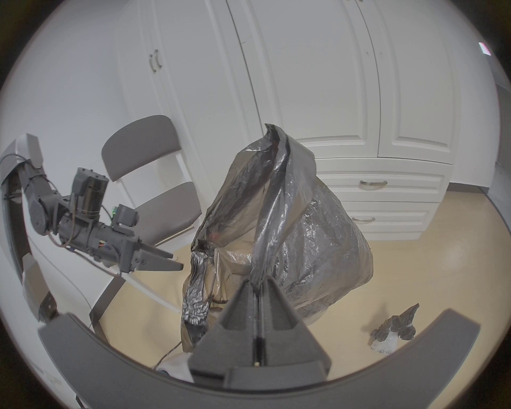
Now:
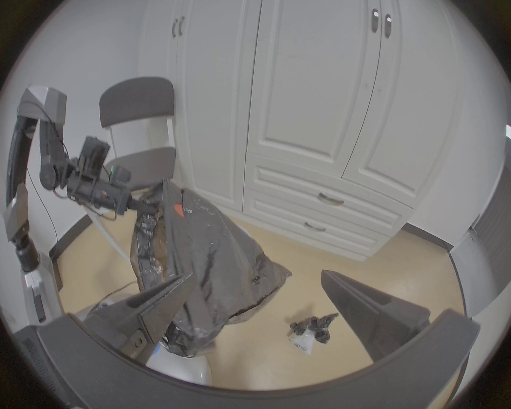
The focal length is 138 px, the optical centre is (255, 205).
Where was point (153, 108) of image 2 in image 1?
[159, 148]
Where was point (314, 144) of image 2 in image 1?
[340, 131]
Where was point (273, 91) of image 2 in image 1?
[278, 90]
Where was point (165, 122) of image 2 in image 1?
[174, 158]
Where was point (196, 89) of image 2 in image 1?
[196, 116]
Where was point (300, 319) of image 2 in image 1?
[379, 324]
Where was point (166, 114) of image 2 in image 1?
[173, 151]
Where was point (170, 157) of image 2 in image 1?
[190, 192]
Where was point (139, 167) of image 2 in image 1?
[160, 210]
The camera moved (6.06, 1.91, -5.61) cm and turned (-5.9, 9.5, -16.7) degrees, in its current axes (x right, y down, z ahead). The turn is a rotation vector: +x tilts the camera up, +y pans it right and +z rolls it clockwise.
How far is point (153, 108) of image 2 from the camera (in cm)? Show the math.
Same point in image 1: (159, 148)
Lens distortion: too large to triangulate
Estimated depth ≈ 46.5 cm
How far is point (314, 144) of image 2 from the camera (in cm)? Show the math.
Same point in image 1: (340, 131)
Lens distortion: too large to triangulate
Estimated depth ≈ 44.4 cm
